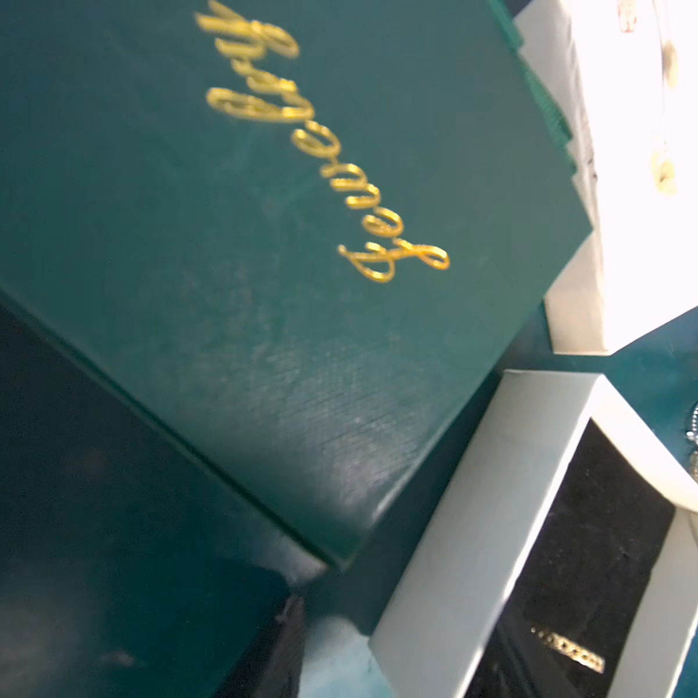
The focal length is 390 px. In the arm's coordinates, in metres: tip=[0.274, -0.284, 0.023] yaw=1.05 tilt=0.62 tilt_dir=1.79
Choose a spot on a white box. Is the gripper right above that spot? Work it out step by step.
White box: at (433, 631)
Going straight down, the gripper lands at: (376, 565)
Error right in the picture ≈ 0.005 m
Error up in the picture ≈ -0.006 m
Picture right, in the arm's axes = (cos(yaw), sin(yaw)) = (cos(1.05), sin(1.05)) = (0.498, 0.867)
Picture up, in the arm's axes = (-sin(yaw), cos(yaw)) = (-0.867, 0.498)
Move = error right * picture right + error up * picture up = 0.005 * (0.498, 0.867) + (-0.006) * (-0.867, 0.498) = (0.008, 0.001) m
New position = tip + move = (0.274, -0.284) + (0.008, 0.001) = (0.282, -0.283) m
Length of the move = sqrt(0.008^2 + 0.001^2) = 0.008 m
Lined up (within 0.02 m)? 0.008 < 0.02, so yes
